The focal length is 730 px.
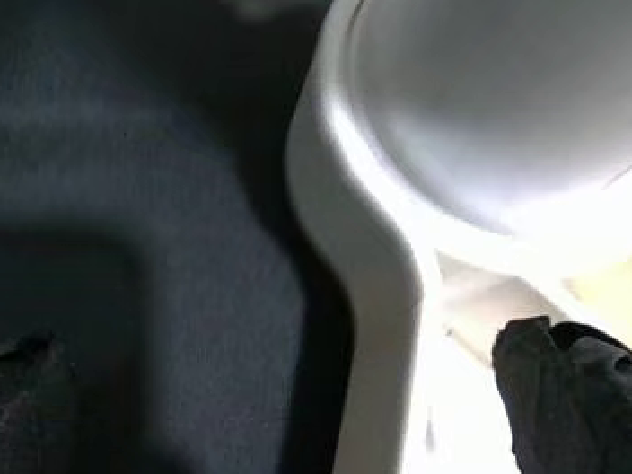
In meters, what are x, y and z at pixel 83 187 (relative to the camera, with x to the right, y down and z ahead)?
(-0.056, -0.012, 0.169)

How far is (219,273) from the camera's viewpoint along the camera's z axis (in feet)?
0.569

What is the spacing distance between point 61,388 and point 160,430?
7.4 centimetres

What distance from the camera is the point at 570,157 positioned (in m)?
0.138

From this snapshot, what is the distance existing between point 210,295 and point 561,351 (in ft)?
0.317

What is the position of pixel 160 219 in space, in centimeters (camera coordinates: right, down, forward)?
(-3.8, -0.4, 17.3)

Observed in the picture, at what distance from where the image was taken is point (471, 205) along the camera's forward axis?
149 millimetres

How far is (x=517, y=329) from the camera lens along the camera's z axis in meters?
0.102

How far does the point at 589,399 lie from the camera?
0.084 meters

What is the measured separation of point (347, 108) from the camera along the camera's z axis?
0.149 metres

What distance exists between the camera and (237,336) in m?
0.170

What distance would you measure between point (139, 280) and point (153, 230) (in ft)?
0.043

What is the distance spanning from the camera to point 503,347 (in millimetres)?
105

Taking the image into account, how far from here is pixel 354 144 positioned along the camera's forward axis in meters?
0.147

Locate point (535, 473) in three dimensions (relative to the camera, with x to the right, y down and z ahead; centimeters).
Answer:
(2.8, 3.0, 9.4)

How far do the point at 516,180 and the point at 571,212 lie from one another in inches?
0.64

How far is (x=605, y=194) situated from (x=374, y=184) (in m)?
0.048

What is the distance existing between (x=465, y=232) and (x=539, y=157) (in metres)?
0.020
